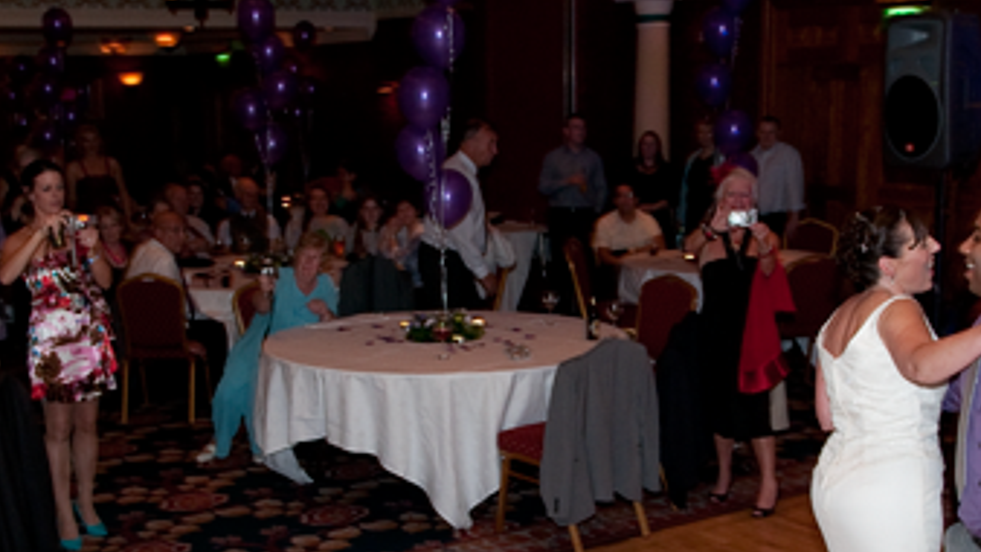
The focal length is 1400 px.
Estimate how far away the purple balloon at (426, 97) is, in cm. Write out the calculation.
Opposite edges: (422, 66), (423, 127)
Physical span ≈ 32.1 cm
Span in pixels = √((423 − 422)² + (127 − 66)²) = 61 px
Depth = focal length × physical span / span in pixels = 1400 × 32.1 / 61 = 736.7 cm
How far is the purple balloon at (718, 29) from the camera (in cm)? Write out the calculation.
Opposite edges: (720, 5), (720, 61)
Physical span ≈ 38.9 cm
Span in pixels = 61 − 5 = 56 px
Depth = focal length × physical span / span in pixels = 1400 × 38.9 / 56 = 972.5 cm
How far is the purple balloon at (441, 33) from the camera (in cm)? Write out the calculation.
Opposite edges: (438, 7), (438, 67)
Physical span ≈ 31.7 cm
Span in pixels = 67 − 7 = 60 px
Depth = focal length × physical span / span in pixels = 1400 × 31.7 / 60 = 739.7 cm
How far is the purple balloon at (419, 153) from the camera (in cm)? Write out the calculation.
Opposite edges: (419, 127), (419, 181)
Physical span ≈ 29.5 cm
Span in pixels = 181 − 127 = 54 px
Depth = focal length × physical span / span in pixels = 1400 × 29.5 / 54 = 764.8 cm
